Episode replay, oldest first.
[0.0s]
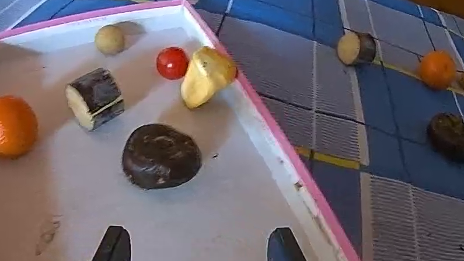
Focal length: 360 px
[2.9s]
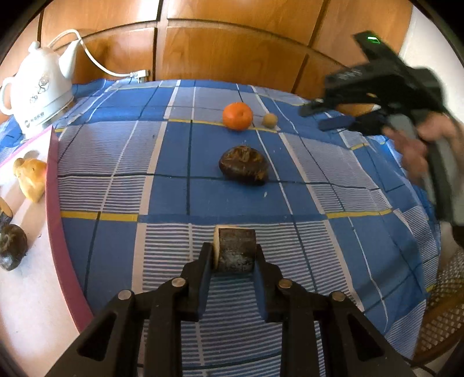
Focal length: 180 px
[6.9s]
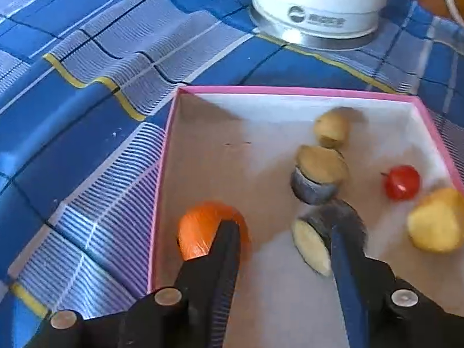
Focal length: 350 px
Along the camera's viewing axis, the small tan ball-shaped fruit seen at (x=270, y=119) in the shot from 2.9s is 25 cm out.
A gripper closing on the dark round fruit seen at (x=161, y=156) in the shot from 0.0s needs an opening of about 5 cm.
